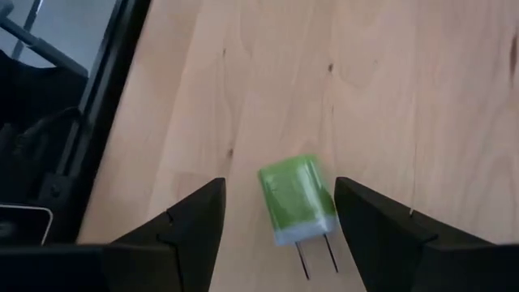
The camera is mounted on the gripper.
The horizontal and vertical correction to target the small bright green charger block at column 298, row 197 is 0.006 m to the right and 0.002 m down.
